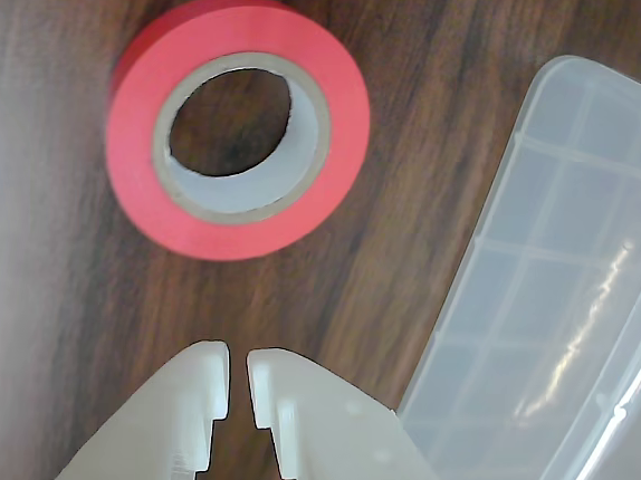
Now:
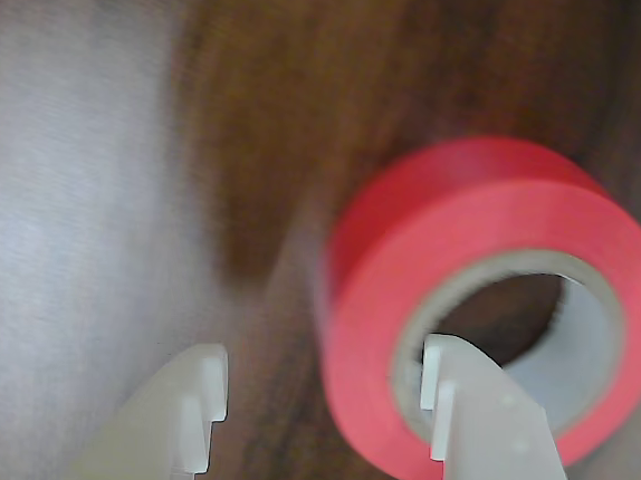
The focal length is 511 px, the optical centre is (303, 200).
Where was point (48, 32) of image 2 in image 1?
out of view
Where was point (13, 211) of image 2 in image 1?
out of view
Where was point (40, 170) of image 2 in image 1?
out of view
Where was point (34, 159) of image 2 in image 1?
out of view
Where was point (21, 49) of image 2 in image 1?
out of view
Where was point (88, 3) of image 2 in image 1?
out of view
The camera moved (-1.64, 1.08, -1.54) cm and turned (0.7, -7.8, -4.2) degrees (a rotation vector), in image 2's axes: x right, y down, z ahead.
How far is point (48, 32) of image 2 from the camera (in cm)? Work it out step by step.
In image 1: out of view, so can't triangulate
Depth by eye ≈ 12.3 cm
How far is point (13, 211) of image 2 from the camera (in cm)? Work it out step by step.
In image 1: out of view, so can't triangulate
Depth by eye ≈ 14.0 cm
